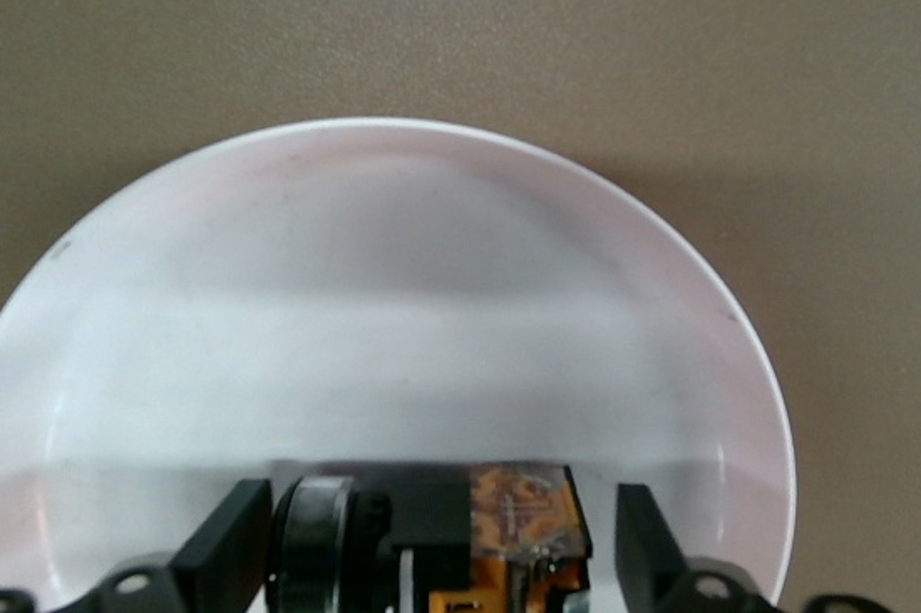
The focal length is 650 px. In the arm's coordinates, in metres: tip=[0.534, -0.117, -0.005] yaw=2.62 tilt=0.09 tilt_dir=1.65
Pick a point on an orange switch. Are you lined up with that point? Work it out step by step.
Orange switch: at (498, 566)
Spot straight below the gripper: (450, 505)
Gap right in the image ≈ 0.010 m
Gap up in the image ≈ 0.007 m (measured parallel to the ground, though from here the point appears below the landing spot)
Image right, in the arm's axes = (cos(yaw), sin(yaw)) = (cos(2.62), sin(2.62)) = (-0.867, 0.498)
Image up, in the arm's axes = (-sin(yaw), cos(yaw)) = (-0.498, -0.867)
Move = gap right × image right + gap up × image up = 0.010 × (-0.867, 0.498) + 0.007 × (-0.498, -0.867) = (-0.012, -0.001) m
New position = tip + move = (0.534, -0.117) + (-0.012, -0.001) = (0.522, -0.118) m
Length of the move = √((-0.012)² + (-0.001)²) = 0.012 m
Lined up (within 0.02 m)? 0.012 < 0.02, so yes
